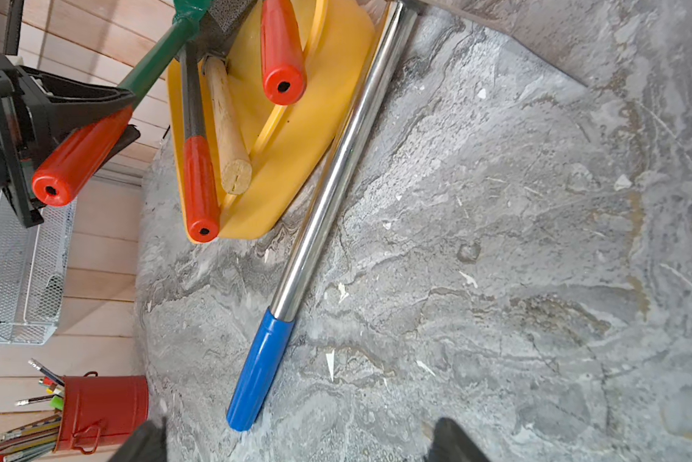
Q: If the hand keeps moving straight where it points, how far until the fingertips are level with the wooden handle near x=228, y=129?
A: Looks like 10.4 in.
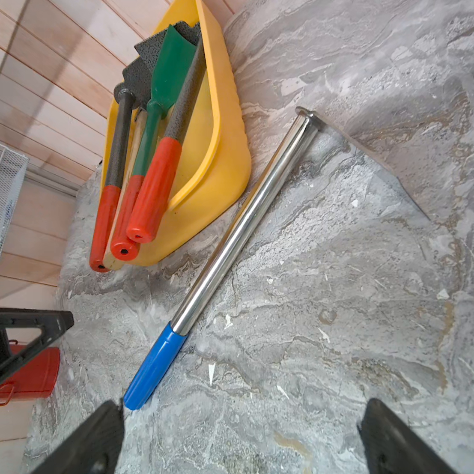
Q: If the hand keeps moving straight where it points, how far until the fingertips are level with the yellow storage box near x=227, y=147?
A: Looks like 9.2 in.
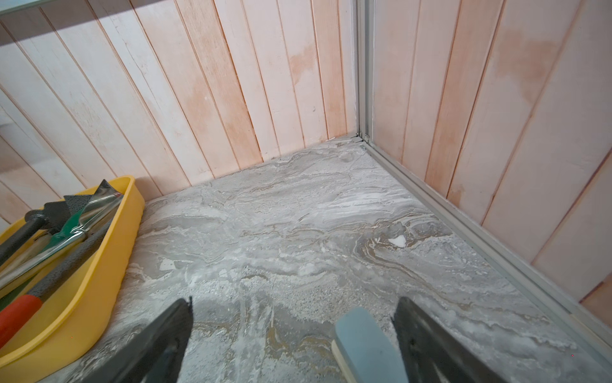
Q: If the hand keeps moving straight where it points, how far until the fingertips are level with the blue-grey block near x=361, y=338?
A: Looks like 1.7 in.
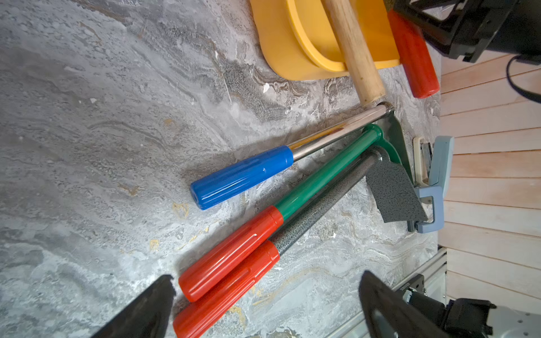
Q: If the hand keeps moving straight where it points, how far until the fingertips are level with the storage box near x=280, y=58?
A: Looks like 6.1 in.
